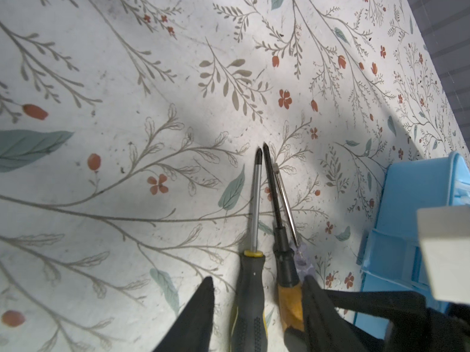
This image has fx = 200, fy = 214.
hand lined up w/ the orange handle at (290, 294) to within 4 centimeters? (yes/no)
no
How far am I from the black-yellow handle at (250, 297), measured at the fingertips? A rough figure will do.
5 centimeters, roughly.
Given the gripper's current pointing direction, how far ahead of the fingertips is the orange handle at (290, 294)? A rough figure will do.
4 centimeters forward.
